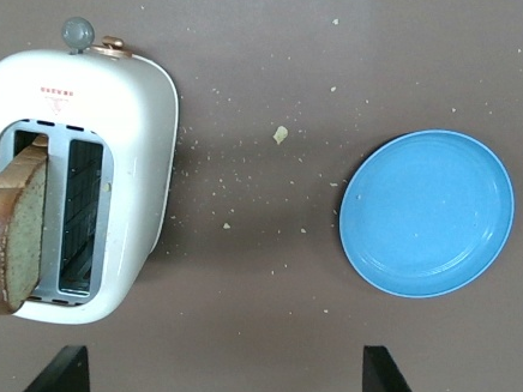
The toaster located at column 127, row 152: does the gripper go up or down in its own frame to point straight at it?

Up.

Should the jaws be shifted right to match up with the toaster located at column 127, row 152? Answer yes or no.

No.

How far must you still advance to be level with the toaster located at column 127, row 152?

Approximately 19.4 centimetres.

